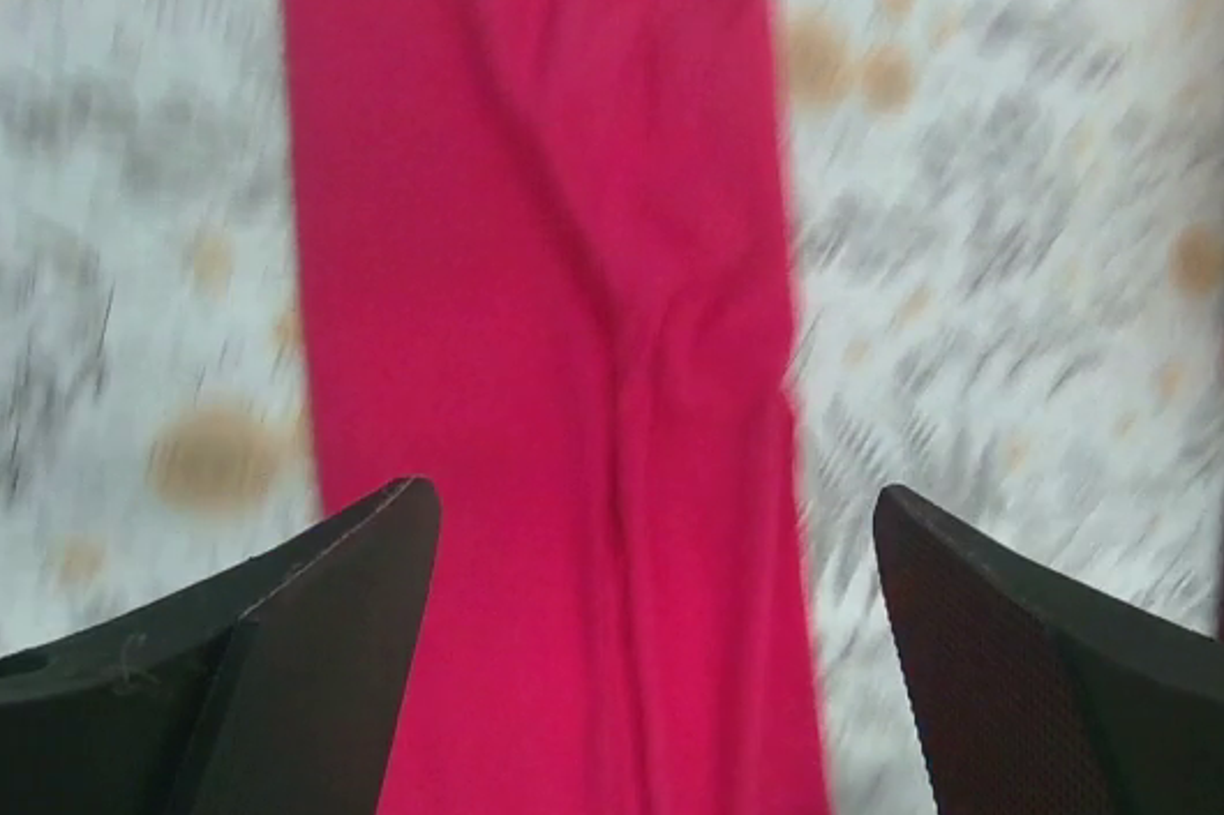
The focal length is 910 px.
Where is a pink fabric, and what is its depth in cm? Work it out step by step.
Pixel: (539, 178)
Edges: (315, 404), (782, 367)
Span in pixels = sqrt((782 - 315)**2 + (404 - 367)**2) = 468 px
Physical span ~ 18.6 cm
Depth = focal length * physical span / span in pixels = 910 * 18.6 / 468 = 36.2 cm
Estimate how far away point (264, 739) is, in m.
0.088
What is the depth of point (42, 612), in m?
0.288
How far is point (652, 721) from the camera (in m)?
0.365
